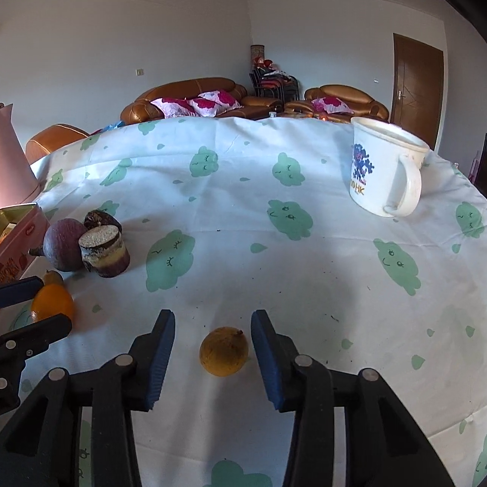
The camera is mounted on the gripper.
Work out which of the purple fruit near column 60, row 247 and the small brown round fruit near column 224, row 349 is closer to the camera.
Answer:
The small brown round fruit is in front.
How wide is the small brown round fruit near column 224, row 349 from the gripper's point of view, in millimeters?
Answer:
I'd put it at 25 mm.
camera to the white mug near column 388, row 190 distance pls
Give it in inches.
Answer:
About 7.3 in.
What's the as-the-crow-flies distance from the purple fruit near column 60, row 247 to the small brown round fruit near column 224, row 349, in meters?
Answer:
Roughly 0.158 m in a straight line.
